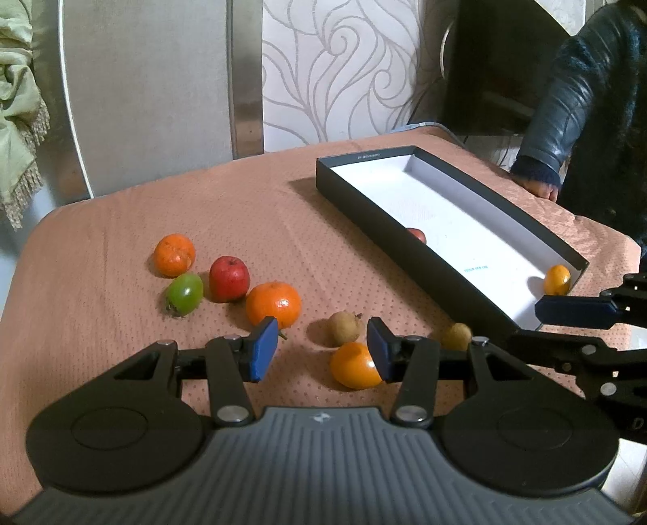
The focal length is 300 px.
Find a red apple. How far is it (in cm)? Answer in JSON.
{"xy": [229, 279], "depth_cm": 22.0}
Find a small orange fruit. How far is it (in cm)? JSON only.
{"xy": [556, 279], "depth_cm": 23.7}
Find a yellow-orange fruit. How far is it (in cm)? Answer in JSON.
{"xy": [355, 366], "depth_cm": 17.1}
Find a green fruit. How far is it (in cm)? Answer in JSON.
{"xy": [184, 294], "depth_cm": 20.9}
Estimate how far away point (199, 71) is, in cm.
39.6
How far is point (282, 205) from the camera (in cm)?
35.1
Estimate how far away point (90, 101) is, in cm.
32.5
